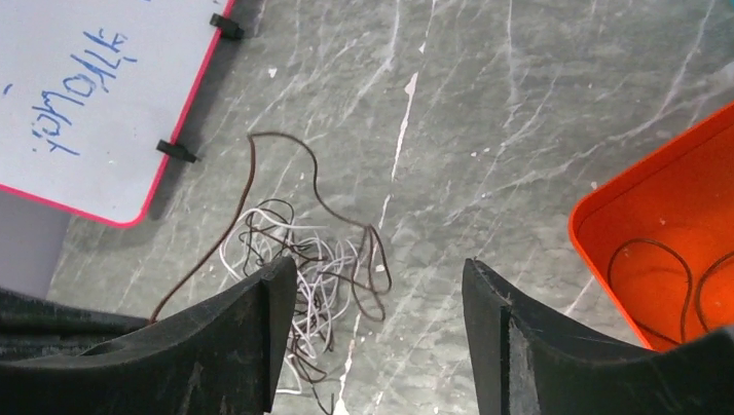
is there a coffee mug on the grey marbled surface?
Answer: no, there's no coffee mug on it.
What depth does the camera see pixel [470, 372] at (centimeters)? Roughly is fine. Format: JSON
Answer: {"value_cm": 32}
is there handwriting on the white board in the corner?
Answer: yes, there's some blue handwriting on it.
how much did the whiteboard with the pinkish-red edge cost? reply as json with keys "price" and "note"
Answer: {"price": null, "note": "can't tell the price from the photo"}
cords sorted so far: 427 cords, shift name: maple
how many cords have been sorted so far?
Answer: 427 cords have been sorted so far.
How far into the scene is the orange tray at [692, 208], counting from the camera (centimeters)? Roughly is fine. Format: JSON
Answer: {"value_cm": 27}
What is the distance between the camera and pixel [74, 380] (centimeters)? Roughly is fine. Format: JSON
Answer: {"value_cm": 5}
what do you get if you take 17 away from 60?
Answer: it's 43
